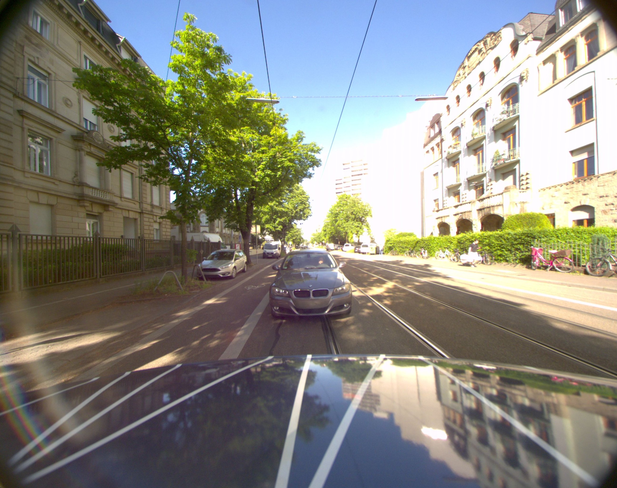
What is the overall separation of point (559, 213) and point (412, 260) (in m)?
9.91

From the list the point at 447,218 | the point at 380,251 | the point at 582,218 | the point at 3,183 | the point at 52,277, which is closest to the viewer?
the point at 52,277

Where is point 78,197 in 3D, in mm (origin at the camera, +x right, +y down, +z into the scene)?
(-14697, -3074, 13758)

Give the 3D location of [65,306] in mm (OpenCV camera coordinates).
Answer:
(-6973, 1723, 6191)

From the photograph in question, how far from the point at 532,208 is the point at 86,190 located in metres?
31.1

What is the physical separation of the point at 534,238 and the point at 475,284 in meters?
5.71

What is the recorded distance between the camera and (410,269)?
14.1 m

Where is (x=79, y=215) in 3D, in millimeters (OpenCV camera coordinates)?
(-14905, -1986, 14025)

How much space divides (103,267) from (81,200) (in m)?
7.98

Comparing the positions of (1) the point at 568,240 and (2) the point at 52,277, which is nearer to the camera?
(2) the point at 52,277

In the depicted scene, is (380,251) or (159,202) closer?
(159,202)

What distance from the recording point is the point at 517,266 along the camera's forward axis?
1168 centimetres

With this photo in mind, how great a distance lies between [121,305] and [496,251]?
1789cm

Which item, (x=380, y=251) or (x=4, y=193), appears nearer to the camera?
(x=4, y=193)

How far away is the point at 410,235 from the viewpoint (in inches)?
1088

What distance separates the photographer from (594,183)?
1298 centimetres

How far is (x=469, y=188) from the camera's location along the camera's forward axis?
2222cm

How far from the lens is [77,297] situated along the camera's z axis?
23.5 feet

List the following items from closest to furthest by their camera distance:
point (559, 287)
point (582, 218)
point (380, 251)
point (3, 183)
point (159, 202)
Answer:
point (559, 287) < point (3, 183) < point (582, 218) < point (159, 202) < point (380, 251)

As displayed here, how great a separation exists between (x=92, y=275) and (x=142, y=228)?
39.0ft

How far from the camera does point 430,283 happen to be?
29.4 ft

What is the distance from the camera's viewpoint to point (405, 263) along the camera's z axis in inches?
703

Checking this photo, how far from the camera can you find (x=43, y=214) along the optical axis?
12250mm
